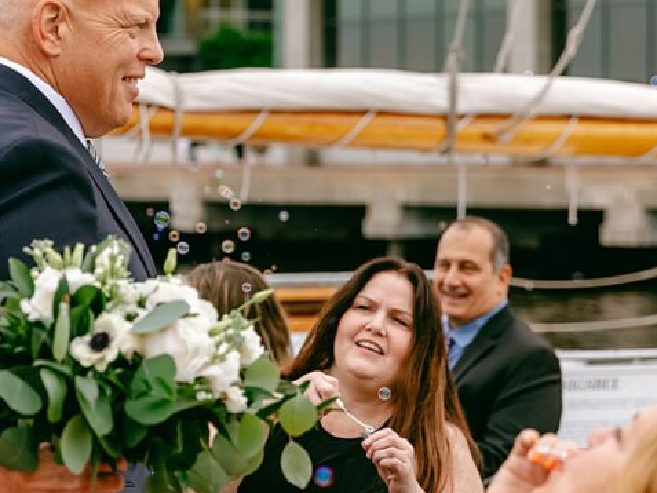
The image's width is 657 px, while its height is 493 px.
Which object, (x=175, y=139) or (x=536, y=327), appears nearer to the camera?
(x=175, y=139)

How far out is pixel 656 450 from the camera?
2.15 m

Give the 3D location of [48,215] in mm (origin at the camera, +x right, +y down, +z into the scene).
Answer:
(-497, -55, 2830)

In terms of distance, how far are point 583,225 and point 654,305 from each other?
4.20m

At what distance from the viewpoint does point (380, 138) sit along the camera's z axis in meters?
8.24

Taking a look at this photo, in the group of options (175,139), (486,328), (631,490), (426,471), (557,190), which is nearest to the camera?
(631,490)

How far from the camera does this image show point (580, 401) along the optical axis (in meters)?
9.08

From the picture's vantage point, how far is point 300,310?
1002 centimetres

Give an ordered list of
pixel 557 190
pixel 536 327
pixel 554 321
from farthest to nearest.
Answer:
pixel 557 190 → pixel 554 321 → pixel 536 327

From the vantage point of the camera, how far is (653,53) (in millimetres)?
31822

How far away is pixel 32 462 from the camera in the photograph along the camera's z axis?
2.43 metres

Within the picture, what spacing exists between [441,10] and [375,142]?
27.1 meters

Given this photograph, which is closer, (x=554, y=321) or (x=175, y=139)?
(x=175, y=139)

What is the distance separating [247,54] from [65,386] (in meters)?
42.5

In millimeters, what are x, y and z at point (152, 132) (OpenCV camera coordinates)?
(-882, -570, 7999)

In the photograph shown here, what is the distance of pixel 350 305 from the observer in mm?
4496

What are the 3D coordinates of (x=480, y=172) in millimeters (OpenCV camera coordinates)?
(2649, -1296, 28552)

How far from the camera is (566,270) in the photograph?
88.9 feet

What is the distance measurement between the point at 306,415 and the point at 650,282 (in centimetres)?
2357

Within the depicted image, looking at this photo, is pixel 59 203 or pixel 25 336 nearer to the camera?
pixel 25 336

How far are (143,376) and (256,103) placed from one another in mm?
5732

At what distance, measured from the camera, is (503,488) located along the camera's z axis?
2.41m

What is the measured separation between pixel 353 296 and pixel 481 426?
185cm
